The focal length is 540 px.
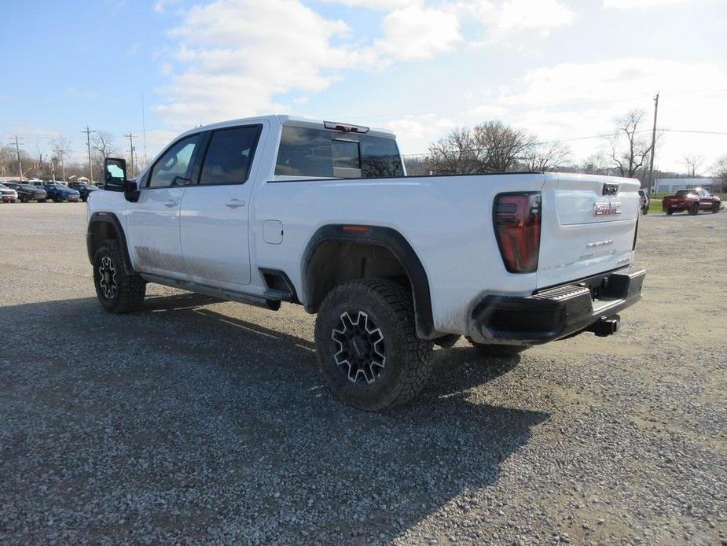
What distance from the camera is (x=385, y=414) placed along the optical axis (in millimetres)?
3734

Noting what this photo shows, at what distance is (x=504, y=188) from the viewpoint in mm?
2938

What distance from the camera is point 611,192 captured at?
3.63m

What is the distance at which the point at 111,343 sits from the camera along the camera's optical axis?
5371 millimetres

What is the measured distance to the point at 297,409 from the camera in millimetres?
3814

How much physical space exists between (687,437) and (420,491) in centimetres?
186

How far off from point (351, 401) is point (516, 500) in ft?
4.58

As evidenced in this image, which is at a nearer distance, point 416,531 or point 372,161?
point 416,531

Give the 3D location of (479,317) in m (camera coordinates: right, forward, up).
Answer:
(0.66, 3.11, -0.26)

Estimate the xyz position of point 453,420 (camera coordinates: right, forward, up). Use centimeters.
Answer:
(61, 366, -100)

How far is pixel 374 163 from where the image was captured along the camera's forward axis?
558 cm

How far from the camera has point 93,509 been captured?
8.61 feet

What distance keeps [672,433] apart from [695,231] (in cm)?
1972

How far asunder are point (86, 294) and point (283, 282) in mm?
4871

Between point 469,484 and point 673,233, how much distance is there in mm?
19829

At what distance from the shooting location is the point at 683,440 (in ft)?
11.1

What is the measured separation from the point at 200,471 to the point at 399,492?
110cm

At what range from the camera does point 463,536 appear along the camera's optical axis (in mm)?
2471

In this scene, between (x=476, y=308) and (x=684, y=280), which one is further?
(x=684, y=280)

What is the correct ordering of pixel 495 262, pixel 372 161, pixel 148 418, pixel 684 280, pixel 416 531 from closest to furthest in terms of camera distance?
pixel 416 531 < pixel 495 262 < pixel 148 418 < pixel 372 161 < pixel 684 280

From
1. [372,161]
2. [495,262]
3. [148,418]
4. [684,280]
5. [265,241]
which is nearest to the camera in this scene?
[495,262]

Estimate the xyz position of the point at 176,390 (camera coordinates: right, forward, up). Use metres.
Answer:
(-1.43, 4.14, -0.90)

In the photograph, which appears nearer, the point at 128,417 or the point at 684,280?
the point at 128,417
